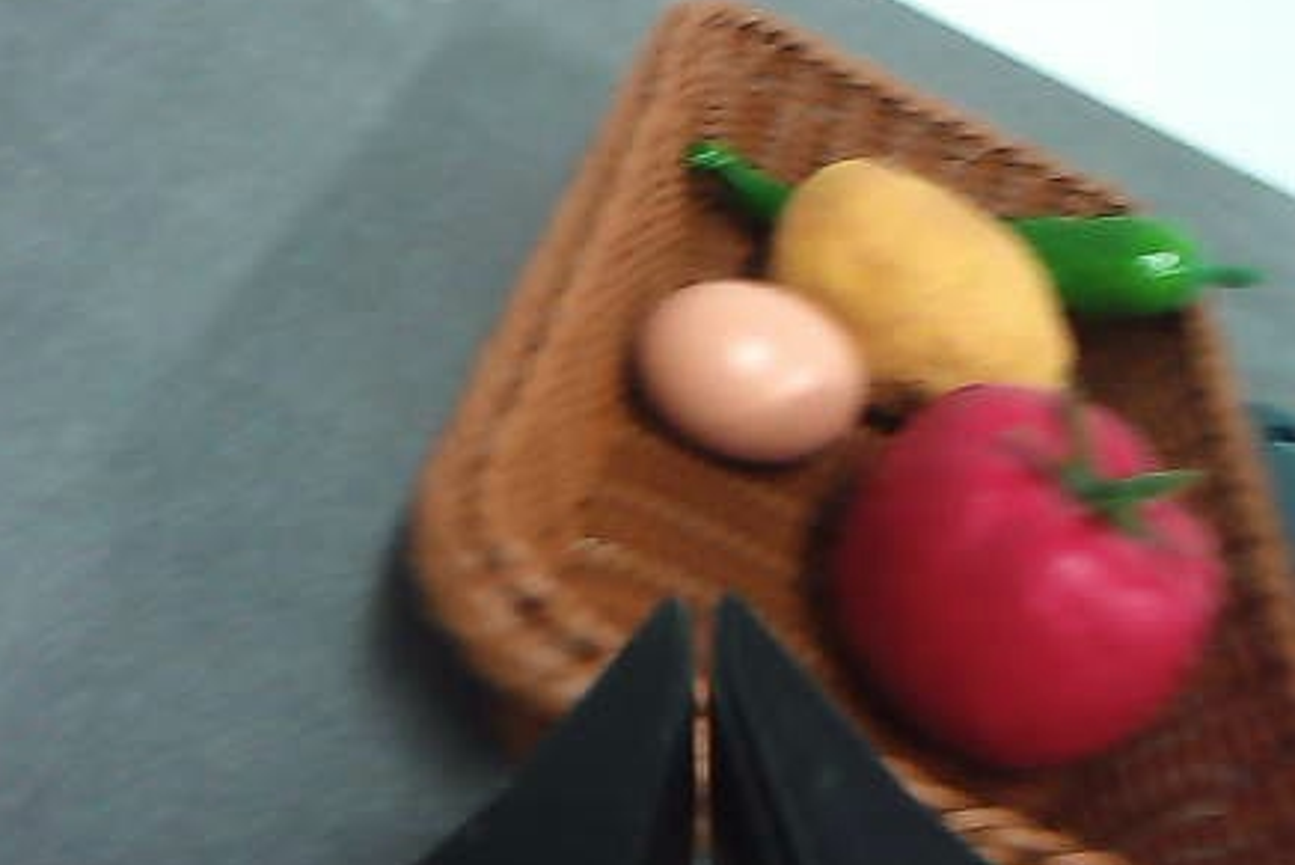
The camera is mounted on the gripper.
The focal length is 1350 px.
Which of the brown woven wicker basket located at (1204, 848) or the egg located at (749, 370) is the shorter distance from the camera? The brown woven wicker basket is nearer the lens.
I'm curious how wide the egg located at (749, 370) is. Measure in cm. Something like 4.3 cm.
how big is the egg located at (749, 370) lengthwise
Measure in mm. I'd guess 60 mm.
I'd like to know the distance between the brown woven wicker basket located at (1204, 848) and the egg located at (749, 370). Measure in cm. My estimate is 14.1 cm.
